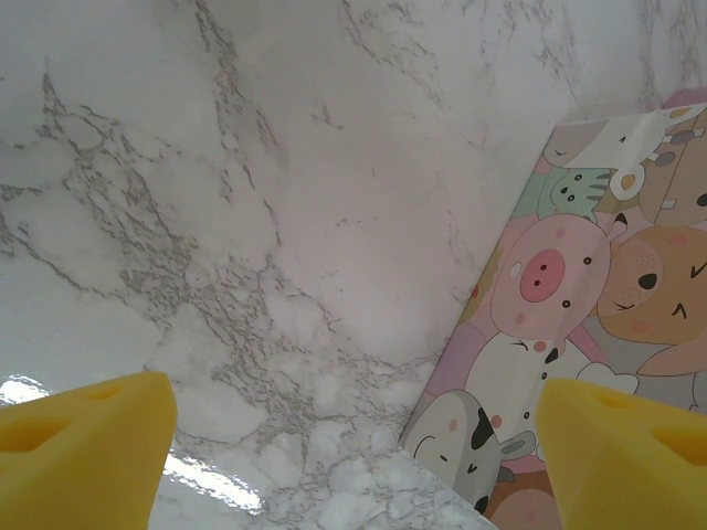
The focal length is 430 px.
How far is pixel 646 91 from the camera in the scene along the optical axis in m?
0.304

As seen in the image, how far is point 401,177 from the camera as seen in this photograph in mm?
205

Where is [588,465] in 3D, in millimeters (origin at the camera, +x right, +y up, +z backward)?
(42, -36, -75)

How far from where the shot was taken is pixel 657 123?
208 mm

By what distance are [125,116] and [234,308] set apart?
79 millimetres

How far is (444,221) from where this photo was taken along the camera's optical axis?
22.4cm

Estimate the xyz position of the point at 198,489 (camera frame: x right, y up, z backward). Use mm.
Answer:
(-63, -93, -177)

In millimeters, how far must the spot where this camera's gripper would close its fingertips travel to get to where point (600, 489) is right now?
48

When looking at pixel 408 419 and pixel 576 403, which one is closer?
pixel 576 403

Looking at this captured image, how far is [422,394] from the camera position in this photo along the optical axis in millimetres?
231

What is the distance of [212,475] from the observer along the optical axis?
179mm

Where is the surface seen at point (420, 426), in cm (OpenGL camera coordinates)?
(3.6, -8.4, -22.2)

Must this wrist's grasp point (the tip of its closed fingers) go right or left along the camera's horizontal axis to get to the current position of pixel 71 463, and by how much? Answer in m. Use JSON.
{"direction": "left", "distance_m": 0.042}

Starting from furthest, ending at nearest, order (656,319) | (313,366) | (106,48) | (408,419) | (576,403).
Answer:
(408,419)
(313,366)
(656,319)
(106,48)
(576,403)

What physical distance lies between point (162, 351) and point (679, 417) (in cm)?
15.5

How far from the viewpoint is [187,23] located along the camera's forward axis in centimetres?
14.9

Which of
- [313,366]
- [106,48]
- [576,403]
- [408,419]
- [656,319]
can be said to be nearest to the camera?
[576,403]

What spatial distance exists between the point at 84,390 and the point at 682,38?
424mm

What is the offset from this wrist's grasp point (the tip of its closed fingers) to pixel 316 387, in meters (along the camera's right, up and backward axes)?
(-0.017, -0.027, -0.104)

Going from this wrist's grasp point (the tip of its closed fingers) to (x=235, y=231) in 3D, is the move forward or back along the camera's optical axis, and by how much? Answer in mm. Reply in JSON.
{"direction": "forward", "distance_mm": 73}

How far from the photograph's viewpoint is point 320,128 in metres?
0.180

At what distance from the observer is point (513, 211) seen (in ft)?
0.817

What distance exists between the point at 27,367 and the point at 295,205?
0.358 ft

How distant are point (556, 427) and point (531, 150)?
0.202 meters

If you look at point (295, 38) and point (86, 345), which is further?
point (295, 38)

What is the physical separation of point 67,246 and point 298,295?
87mm

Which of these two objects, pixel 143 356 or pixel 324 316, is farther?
pixel 324 316
